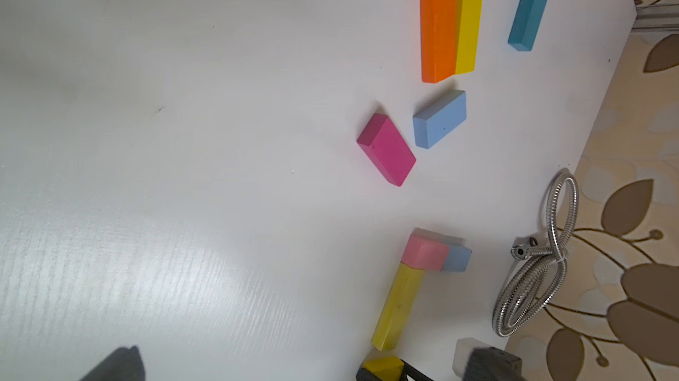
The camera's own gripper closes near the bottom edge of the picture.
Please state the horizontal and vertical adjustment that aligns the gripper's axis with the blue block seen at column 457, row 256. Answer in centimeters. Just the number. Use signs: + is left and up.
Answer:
(-17.9, -16.8)
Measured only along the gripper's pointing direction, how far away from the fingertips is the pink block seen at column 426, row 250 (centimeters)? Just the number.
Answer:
21.5
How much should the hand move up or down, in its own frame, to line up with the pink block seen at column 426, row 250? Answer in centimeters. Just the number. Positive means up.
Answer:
-13.3
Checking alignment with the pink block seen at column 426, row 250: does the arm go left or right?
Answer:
right
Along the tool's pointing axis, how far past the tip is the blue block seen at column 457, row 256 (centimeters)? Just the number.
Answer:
24.7
